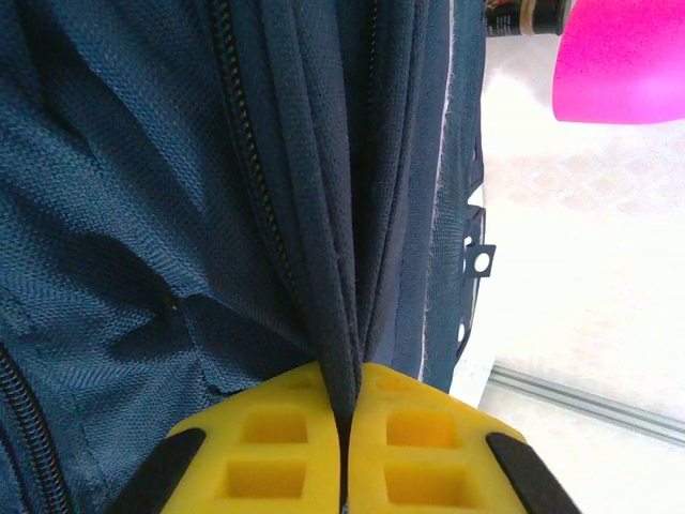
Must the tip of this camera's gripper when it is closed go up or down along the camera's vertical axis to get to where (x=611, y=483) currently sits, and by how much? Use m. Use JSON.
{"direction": "down", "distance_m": 0.393}

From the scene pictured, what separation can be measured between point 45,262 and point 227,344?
35mm

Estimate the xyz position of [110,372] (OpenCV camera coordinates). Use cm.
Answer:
(-4.4, 2.2, 7.8)

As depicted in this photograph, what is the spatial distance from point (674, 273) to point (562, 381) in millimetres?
396

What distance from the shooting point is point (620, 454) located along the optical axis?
79.4 centimetres

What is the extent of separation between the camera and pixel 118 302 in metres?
0.076

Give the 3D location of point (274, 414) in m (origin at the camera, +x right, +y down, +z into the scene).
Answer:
(-0.011, 0.027, 0.071)

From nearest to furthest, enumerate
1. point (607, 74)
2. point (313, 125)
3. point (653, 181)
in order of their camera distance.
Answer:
point (313, 125), point (607, 74), point (653, 181)

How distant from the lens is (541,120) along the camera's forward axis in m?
0.513

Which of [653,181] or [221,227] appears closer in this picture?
[221,227]

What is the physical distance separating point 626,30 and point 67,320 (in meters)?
0.310

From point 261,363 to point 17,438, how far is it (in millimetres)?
46

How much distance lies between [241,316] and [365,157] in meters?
0.039

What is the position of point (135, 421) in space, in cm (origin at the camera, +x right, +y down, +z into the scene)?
(-4.3, 3.5, 8.7)

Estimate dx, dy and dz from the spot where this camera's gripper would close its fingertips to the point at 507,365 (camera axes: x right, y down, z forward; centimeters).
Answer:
(37.3, 21.8, 84.0)

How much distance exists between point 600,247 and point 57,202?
26.66 inches

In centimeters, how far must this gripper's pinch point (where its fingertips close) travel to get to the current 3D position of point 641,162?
54.2

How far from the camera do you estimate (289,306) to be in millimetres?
76

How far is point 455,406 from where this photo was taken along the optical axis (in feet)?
0.234

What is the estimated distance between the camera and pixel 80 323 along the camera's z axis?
7.3cm

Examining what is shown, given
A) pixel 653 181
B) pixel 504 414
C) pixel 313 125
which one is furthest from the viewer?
pixel 504 414

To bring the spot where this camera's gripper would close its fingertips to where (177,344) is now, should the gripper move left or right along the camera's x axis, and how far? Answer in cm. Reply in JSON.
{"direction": "left", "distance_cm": 3.4}

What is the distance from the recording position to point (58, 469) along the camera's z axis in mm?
81

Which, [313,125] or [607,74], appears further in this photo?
[607,74]

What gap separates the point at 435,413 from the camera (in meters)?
0.070

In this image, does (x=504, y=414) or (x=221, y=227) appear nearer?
(x=221, y=227)

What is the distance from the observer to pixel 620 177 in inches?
20.09
